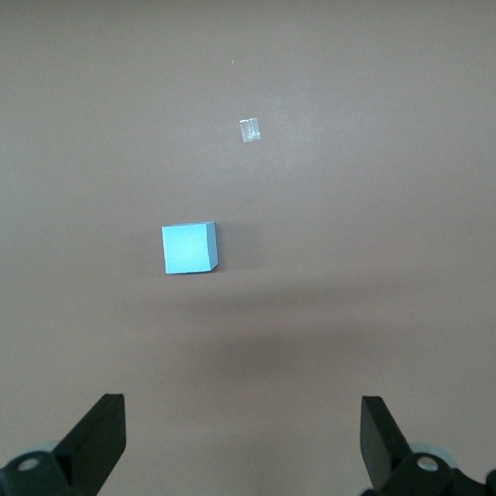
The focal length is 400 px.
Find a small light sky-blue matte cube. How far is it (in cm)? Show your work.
Position in the image: (189, 243)
Edge pixels: (188, 224), (192, 272)
Apparent span = √((192 - 188)² + (272 - 224)²) = 48 px
Real span ≈ 6.0 cm
Distance = focal length × real span / apparent span = 400 × 6.0 / 48 = 50.0 cm
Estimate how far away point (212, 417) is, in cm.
60.9
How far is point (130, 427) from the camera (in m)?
0.616
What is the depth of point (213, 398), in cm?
60.4
